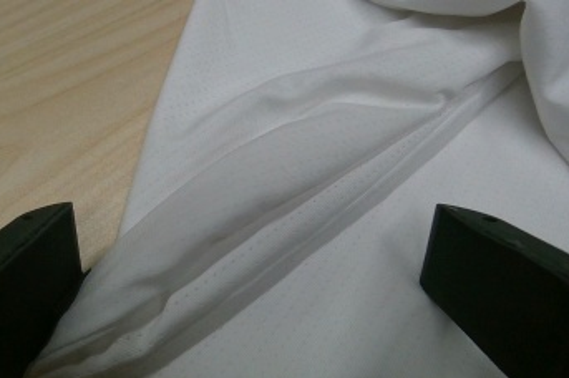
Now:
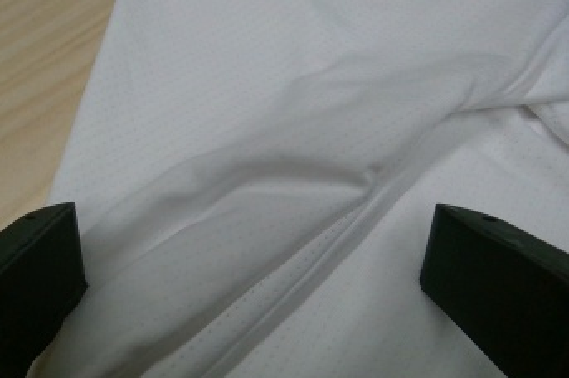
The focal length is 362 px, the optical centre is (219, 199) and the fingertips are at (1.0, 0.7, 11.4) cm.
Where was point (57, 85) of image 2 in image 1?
[148, 34]
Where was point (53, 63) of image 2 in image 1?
[145, 17]
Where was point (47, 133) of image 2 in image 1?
[140, 72]
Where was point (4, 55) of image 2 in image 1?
[99, 7]
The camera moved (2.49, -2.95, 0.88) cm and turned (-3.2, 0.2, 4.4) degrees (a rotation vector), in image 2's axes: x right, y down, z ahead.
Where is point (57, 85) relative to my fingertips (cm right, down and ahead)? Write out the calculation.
Match in image 1: (148, 34)
Lens distortion: small
Corrected for the turn = (148, 34) rotated by (3.2, -0.2, -4.4) degrees = (131, 15)
Parallax in x = 131 - 57 = 74 px
Pixels from centre = 131 - 219 = -88 px
Depth = (focal length * move right - pixels from centre * move ahead) / parallax = (362 * 2.49 - (-88) * 0.88) / 74 = (901.38 - (-77.44)) / 74 = 978.82 / 74 = 13.2 cm
Right of the camera = (x - centre x) * depth / focal length = (57 - 219) * 13.2 / 362 = -5.9 cm
Down from the camera = (y - centre y) * depth / focal length = (85 - 199) * 13.2 / 362 = -4.2 cm
From the fingertips = (right, down, depth) - fingertips = (-5.9, -4.2, 13.2) - (1.0, 0.7, 11.4) = (-6.9, -4.9, 1.8) cm
Would the fingertips close on that exact spot? no
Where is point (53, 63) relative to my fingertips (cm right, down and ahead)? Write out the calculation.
Match in image 1: (145, 17)
Lens distortion: small
Corrected for the turn = (145, 17) rotated by (3.2, -0.2, -4.4) degrees = (126, -3)
Parallax in x = 126 - 53 = 73 px
Pixels from centre = 126 - 219 = -93 px
Depth = (focal length * move right - pixels from centre * move ahead) / parallax = (362 * 2.49 - (-93) * 0.88) / 73 = (901.38 - (-81.84)) / 73 = 983.22 / 73 = 13.5 cm
Right of the camera = (x - centre x) * depth / focal length = (53 - 219) * 13.5 / 362 = -6.2 cm
Down from the camera = (y - centre y) * depth / focal length = (63 - 199) * 13.5 / 362 = -5.1 cm
From the fingertips = (right, down, depth) - fingertips = (-6.2, -5.1, 13.5) - (1.0, 0.7, 11.4) = (-7.2, -5.8, 2.1) cm
Would the fingertips close on that exact spot? no
